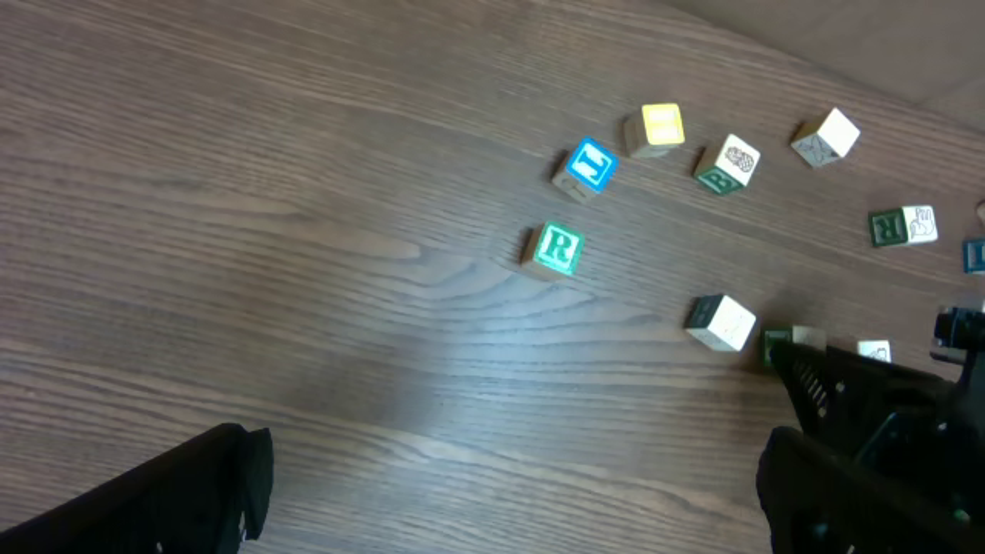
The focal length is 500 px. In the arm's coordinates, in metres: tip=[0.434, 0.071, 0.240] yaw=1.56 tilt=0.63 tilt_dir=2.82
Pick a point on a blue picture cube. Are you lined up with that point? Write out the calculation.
Blue picture cube: at (588, 166)
Going straight down, the gripper lands at: (407, 379)
Offset right in the image: about 0.116 m
Offset up in the image: about 0.146 m
Image right, in the arm's axes = (cos(yaw), sin(yaw)) = (cos(1.56), sin(1.56)) = (0.011, 1.000)
Image up, in the arm's axes = (-sin(yaw), cos(yaw)) = (-1.000, 0.011)
Move = offset right * image right + offset up * image up = 0.116 * (0.011, 1.000) + 0.146 * (-1.000, 0.011) = (-0.145, 0.118) m
Goal = tip + move = (0.434, 0.071) + (-0.145, 0.118) = (0.289, 0.189) m
Distance to move = sqrt((-0.145)^2 + 0.118^2) = 0.187 m
Lined up (within 0.02 m)? 0.187 >= 0.02, so no
